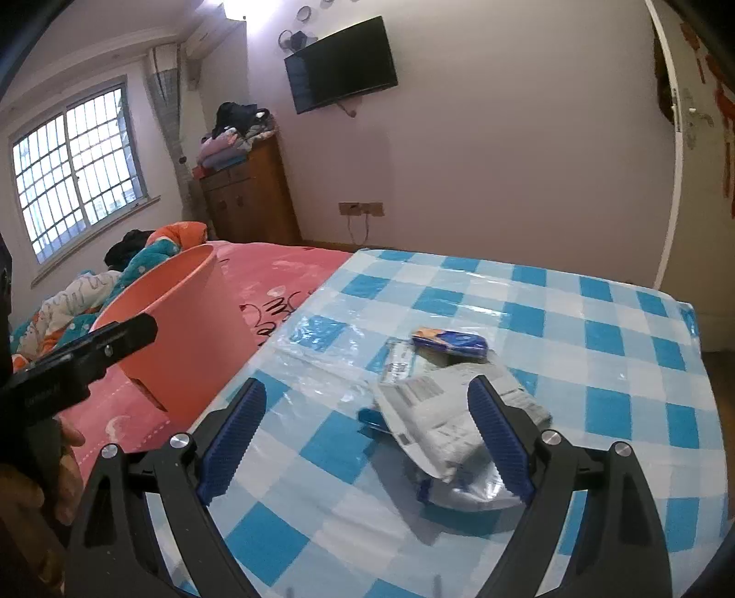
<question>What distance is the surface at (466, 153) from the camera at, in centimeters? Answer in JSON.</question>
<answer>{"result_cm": 117.2}</answer>
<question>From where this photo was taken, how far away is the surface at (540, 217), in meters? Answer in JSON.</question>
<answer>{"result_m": 1.142}</answer>
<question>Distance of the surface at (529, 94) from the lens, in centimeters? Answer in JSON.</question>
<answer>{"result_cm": 81.9}</answer>
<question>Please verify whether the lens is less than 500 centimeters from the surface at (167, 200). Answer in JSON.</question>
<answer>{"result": true}</answer>
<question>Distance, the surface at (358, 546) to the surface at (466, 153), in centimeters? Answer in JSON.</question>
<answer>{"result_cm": 144.4}</answer>
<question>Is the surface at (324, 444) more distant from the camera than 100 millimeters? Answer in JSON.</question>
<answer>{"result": true}</answer>
